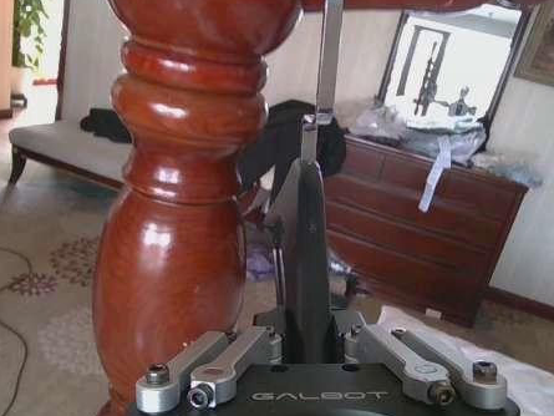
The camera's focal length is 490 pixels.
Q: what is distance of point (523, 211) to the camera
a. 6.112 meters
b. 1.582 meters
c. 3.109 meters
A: c. 3.109 meters
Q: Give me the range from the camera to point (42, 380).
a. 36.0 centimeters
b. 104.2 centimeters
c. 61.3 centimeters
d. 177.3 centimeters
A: d. 177.3 centimeters
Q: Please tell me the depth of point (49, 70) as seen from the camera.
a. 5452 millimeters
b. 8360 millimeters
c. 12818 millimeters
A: a. 5452 millimeters
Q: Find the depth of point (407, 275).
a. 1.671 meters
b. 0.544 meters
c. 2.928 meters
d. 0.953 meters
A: c. 2.928 meters
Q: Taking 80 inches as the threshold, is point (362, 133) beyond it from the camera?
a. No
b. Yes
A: b. Yes
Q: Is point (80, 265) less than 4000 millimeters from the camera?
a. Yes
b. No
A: a. Yes
